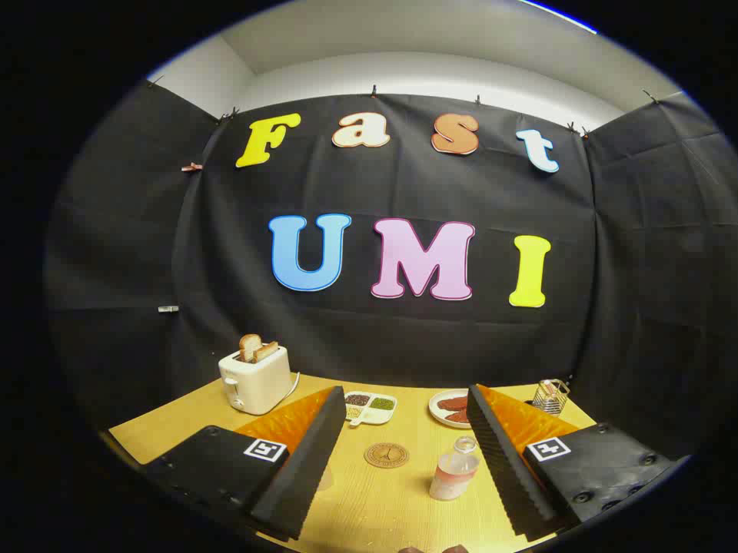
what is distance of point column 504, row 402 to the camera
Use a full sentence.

In camera coordinates, point column 504, row 402 has a depth of 0.101 m.

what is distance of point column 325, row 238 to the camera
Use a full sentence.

In camera coordinates, point column 325, row 238 has a depth of 0.901 m.

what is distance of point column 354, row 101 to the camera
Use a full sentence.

In camera coordinates, point column 354, row 101 has a depth of 0.931 m.

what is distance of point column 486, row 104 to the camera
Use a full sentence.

In camera coordinates, point column 486, row 104 has a depth of 0.873 m.

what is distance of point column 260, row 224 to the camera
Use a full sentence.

In camera coordinates, point column 260, row 224 has a depth of 0.938 m.

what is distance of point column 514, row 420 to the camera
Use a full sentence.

In camera coordinates, point column 514, row 420 has a depth of 0.082 m.

